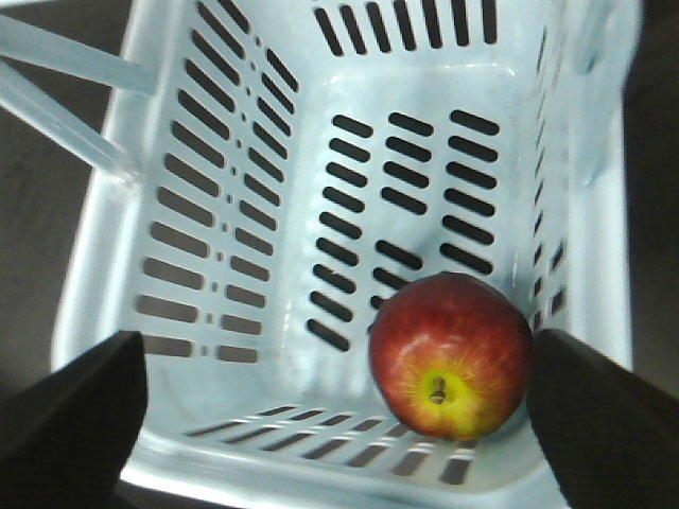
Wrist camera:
> Depth estimate for the point at 17,74, please. (Unit: inches) Return JSON.
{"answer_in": 6.9}
> In this picture, how far from the camera is the point at 212,355 (inches)? Return JSON.
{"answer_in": 11.2}
> What's the range from the camera to the point at 288,148 (inches)? Return JSON.
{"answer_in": 14.1}
> For this image, determine the depth of the point at 25,472. (Unit: inches) Return JSON.
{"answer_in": 3.0}
> is the point at 607,322 behind the point at 237,147 depth-wise
Return JSON.
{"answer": false}
> What is the Euclidean distance between the point at 17,74 and the point at 479,418 (inches)? Return JSON.
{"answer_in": 8.9}
> Please report the distance between the lens and the point at 479,418. (Unit: inches) Return JSON.
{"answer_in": 9.4}
> What is the distance between the point at 607,322 and the point at 25,472, measured point to point (inches)? Return JSON.
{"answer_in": 6.2}
